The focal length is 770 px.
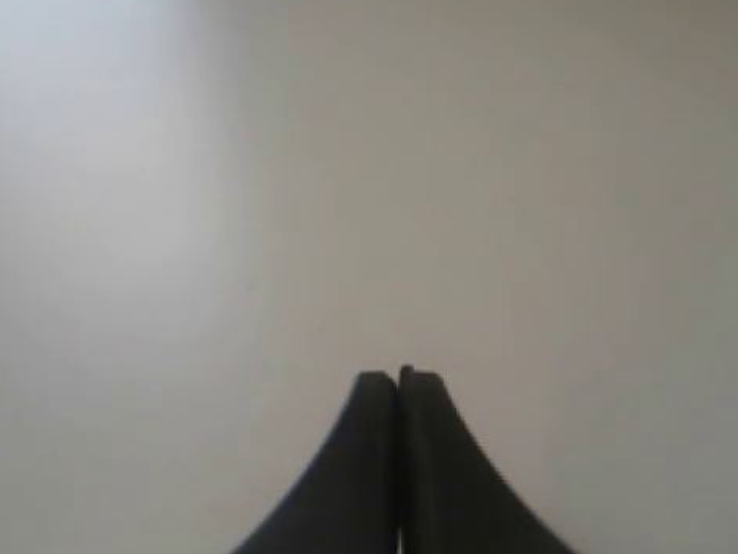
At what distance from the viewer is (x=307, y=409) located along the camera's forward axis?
0.263 meters

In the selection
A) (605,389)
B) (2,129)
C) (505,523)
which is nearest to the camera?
(505,523)

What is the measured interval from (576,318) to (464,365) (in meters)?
0.046

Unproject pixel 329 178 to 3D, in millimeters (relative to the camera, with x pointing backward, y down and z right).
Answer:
(-332, -42, -17)

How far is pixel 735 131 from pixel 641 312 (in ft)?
0.418

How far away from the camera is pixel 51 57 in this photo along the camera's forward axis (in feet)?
1.299

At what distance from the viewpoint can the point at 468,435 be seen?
0.310ft

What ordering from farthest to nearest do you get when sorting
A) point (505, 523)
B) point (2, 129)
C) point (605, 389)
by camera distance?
point (2, 129) > point (605, 389) > point (505, 523)

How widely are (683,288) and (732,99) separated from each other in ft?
0.442

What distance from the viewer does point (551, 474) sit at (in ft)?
0.791

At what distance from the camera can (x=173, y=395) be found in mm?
268

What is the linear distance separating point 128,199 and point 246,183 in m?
0.049

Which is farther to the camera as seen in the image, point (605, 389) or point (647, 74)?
point (647, 74)

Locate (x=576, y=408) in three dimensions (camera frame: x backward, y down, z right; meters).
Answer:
(-0.256, 0.043, 0.068)

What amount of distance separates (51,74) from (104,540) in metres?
0.244

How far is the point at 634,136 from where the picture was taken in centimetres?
34.9

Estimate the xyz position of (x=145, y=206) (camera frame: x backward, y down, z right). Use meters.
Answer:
(-0.322, -0.029, -0.092)

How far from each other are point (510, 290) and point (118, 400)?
0.143 meters

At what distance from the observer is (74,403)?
26.7 cm

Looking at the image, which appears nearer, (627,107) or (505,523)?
(505,523)

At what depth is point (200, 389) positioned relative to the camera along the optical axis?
0.269m

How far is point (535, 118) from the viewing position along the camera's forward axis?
14.09 inches

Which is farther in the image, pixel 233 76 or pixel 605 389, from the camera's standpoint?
pixel 233 76
